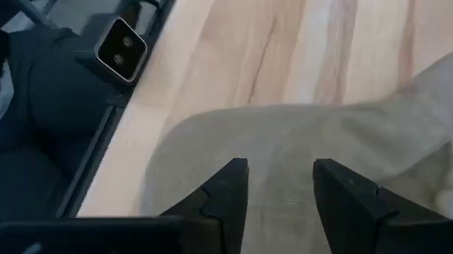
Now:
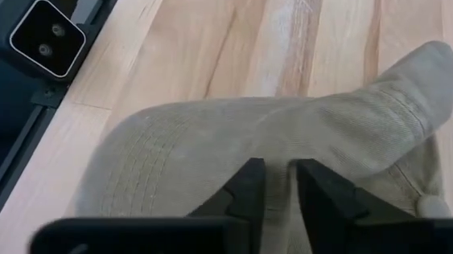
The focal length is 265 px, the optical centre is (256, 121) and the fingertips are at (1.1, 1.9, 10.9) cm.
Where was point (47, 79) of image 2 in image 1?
[118, 84]
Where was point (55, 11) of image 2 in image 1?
[126, 27]
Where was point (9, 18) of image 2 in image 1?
[95, 34]
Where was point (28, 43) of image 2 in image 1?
[107, 54]
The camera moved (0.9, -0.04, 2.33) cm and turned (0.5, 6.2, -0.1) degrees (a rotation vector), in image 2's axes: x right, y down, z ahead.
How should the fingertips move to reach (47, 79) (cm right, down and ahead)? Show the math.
Same point in image 1: (118, 84)
Lens distortion: small
Corrected for the turn = (118, 84) rotated by (-0.5, -6.2, 0.1) degrees = (79, 84)
Parallax in x = 79 - 47 = 32 px
Pixels from centre = 79 - 256 = -177 px
Depth = (focal length * move right - pixels from centre * move ahead) / parallax = (265 * 0.9 - (-177) * 2.33) / 32 = (238.5 - (-412.41)) / 32 = 650.91 / 32 = 20.3 cm
Right of the camera ≈ -16.2 cm
Down from the camera ≈ -3.2 cm
Offset = (right, down, depth) - fingertips = (-16.2, -3.2, 20.3) - (1.1, 1.9, 10.9) = (-17.3, -5.1, 9.4) cm
Between the fingers? no
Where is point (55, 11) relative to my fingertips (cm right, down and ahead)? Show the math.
Same point in image 1: (126, 27)
Lens distortion: small
Corrected for the turn = (126, 27) rotated by (-0.5, -6.2, 0.1) degrees = (89, 24)
Parallax in x = 89 - 55 = 34 px
Pixels from centre = 89 - 256 = -167 px
Depth = (focal length * move right - pixels from centre * move ahead) / parallax = (265 * 0.9 - (-167) * 2.33) / 34 = (238.5 - (-389.11)) / 34 = 627.61 / 34 = 18.5 cm
Right of the camera ≈ -14.3 cm
Down from the camera ≈ -7.7 cm
Offset = (right, down, depth) - fingertips = (-14.3, -7.7, 18.5) - (1.1, 1.9, 10.9) = (-15.4, -9.6, 7.6) cm
Between the fingers? no
